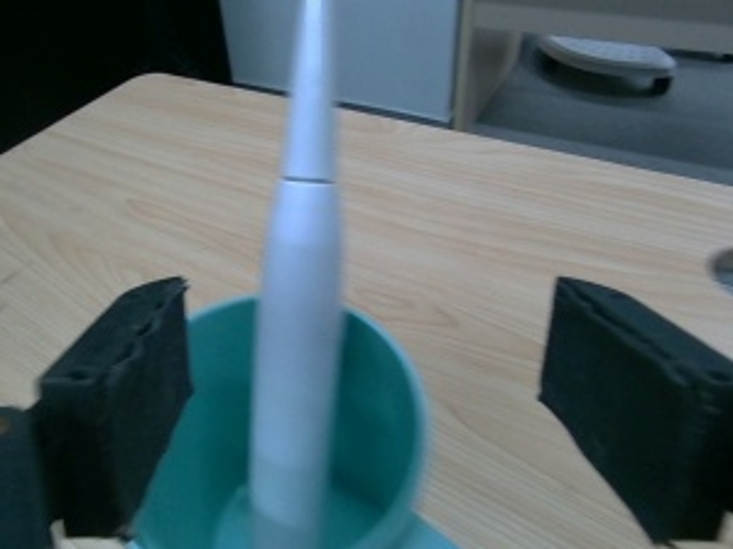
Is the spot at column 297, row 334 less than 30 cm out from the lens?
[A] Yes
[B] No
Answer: [A] Yes
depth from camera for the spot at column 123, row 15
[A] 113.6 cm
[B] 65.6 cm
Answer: [A] 113.6 cm
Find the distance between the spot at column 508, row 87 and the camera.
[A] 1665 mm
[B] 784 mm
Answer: [A] 1665 mm
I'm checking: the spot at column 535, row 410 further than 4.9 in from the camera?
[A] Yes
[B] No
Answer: [A] Yes
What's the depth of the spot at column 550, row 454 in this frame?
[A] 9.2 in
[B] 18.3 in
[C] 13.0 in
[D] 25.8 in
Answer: [A] 9.2 in
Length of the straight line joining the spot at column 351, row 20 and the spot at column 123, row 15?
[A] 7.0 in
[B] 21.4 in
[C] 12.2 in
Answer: [B] 21.4 in
